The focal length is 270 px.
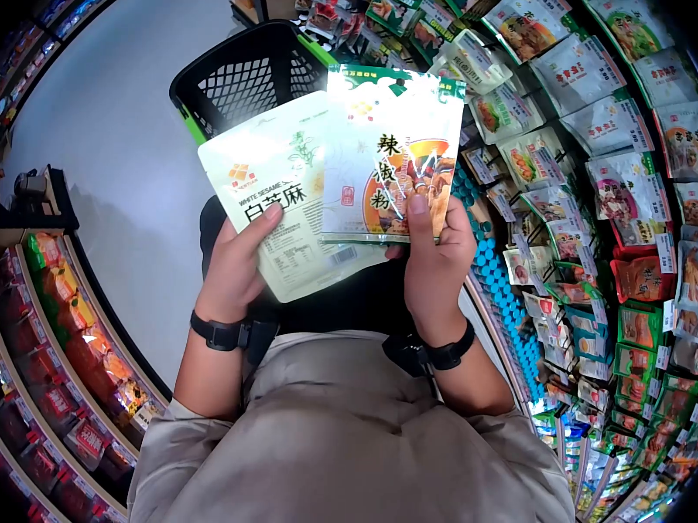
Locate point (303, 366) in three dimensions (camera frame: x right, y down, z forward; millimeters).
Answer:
(-59, 137, 329)

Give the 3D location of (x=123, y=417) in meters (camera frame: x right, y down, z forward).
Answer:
(-0.937, 0.651, 0.671)

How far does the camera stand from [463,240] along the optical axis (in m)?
0.239

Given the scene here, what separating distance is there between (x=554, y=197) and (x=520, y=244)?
196 mm

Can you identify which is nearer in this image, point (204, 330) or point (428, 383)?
point (204, 330)

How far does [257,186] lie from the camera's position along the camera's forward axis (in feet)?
0.781

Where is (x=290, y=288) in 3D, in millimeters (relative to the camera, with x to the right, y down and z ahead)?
(-63, 30, 287)

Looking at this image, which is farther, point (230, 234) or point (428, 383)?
point (428, 383)

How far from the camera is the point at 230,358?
0.286 metres

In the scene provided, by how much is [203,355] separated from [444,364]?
282 mm

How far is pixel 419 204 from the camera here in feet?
0.762

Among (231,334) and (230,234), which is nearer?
(230,234)

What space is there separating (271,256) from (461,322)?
0.213 m

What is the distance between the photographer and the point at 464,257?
24.1cm

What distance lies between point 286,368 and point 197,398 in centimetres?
12.8

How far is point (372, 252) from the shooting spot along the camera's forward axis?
0.947 ft

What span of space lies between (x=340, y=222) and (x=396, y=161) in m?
0.077

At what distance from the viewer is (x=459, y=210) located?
239mm

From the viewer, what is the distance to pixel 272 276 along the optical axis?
278mm

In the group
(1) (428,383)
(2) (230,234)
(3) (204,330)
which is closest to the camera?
(2) (230,234)

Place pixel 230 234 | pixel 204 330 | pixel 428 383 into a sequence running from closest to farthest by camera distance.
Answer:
pixel 230 234
pixel 204 330
pixel 428 383

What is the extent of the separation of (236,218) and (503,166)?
697 millimetres

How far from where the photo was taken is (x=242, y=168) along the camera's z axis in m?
0.227
